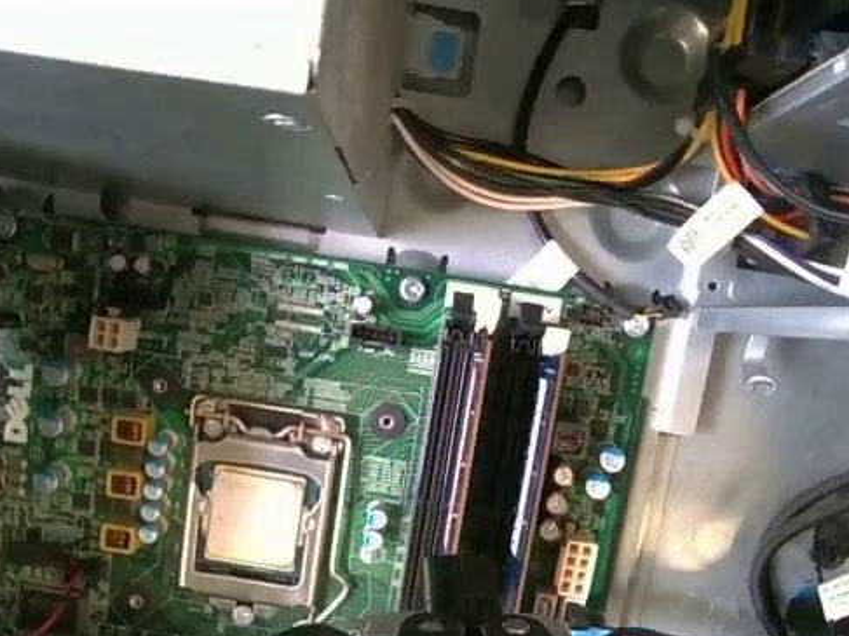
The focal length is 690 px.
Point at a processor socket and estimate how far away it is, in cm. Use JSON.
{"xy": [271, 467], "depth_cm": 22.4}
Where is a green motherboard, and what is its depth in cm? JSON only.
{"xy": [182, 420], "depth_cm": 22.6}
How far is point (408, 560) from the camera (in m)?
0.225
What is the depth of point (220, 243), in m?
0.220
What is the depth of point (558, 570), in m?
0.220
